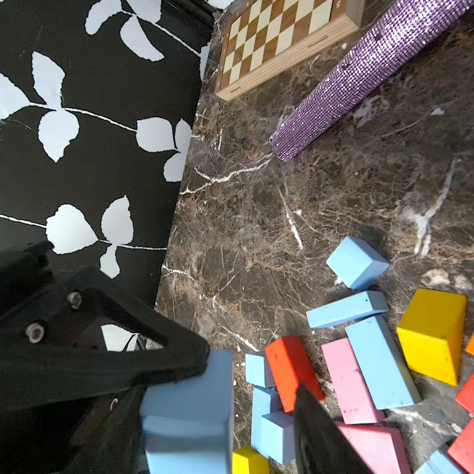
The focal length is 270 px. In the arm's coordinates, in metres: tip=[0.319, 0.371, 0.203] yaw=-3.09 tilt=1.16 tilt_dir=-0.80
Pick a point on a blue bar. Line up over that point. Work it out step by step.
Blue bar: at (189, 414)
Spot straight below the gripper: (217, 395)
Error right in the picture ≈ 0.004 m
Error up in the picture ≈ -0.003 m
Picture right, in the arm's axes = (cos(yaw), sin(yaw)) = (cos(-3.09), sin(-3.09)) = (-0.999, -0.052)
Picture up, in the arm's axes = (-sin(yaw), cos(yaw)) = (0.052, -0.999)
Move = error right * picture right + error up * picture up = 0.004 * (-0.999, -0.052) + (-0.003) * (0.052, -0.999) = (-0.004, 0.003) m
Target = tip + move = (0.319, 0.371) + (-0.004, 0.003) = (0.315, 0.374) m
Distance to move = sqrt((-0.004)^2 + 0.003^2) = 0.005 m
Lined up already (within 0.02 m)? 0.005 < 0.02, so yes
